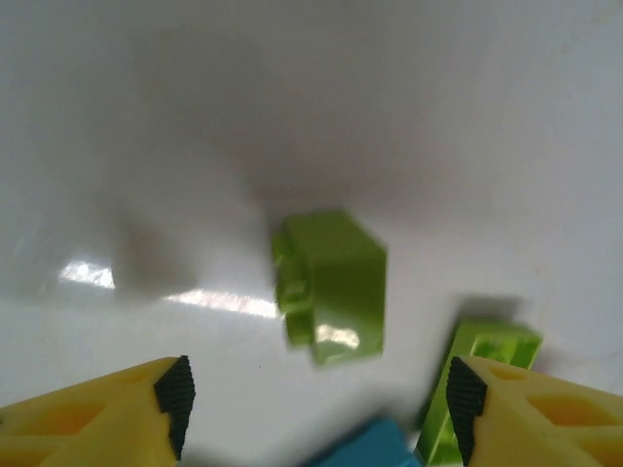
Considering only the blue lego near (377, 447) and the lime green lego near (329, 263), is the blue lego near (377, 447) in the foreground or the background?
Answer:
the background
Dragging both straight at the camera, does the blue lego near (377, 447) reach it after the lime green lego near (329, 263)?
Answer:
yes
